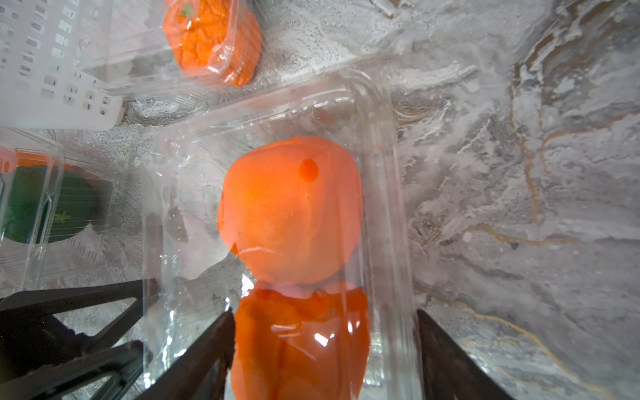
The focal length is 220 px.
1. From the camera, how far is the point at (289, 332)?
The depth is 0.096 m.
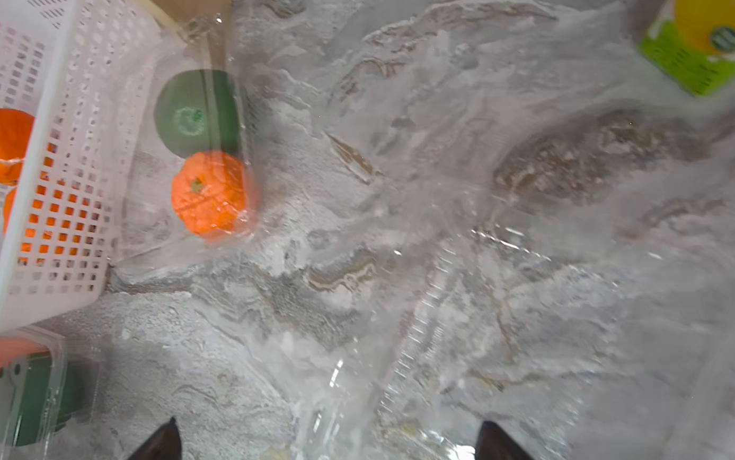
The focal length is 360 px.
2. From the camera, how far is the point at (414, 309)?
The depth is 0.241 m.
